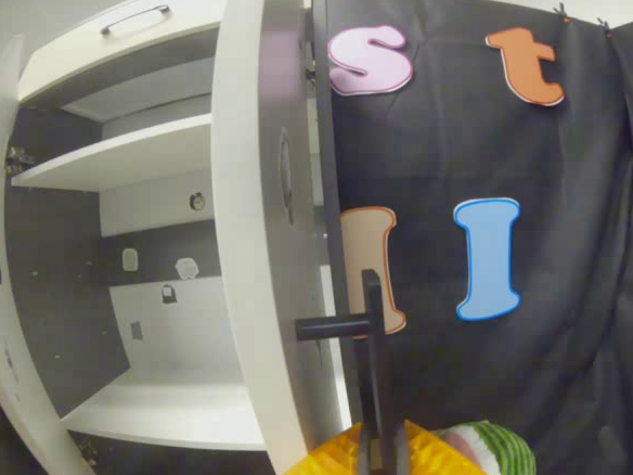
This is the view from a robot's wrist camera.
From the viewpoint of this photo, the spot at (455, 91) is 662 millimetres away.
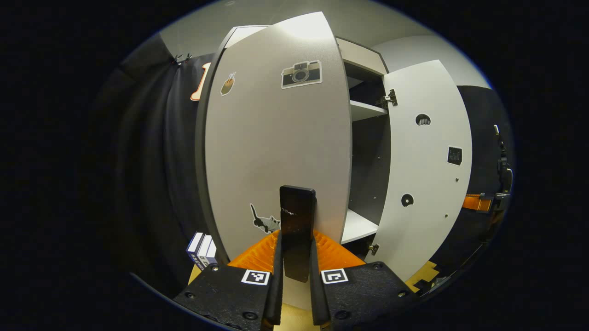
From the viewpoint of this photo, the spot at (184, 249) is 433 millimetres away.
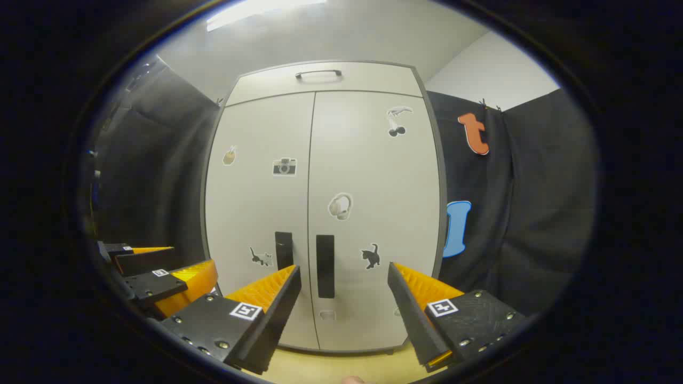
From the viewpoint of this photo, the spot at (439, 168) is 296 millimetres away.
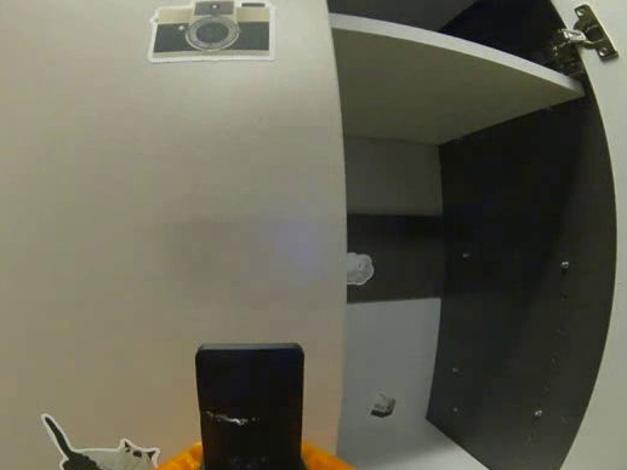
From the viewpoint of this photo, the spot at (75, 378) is 112 millimetres away.
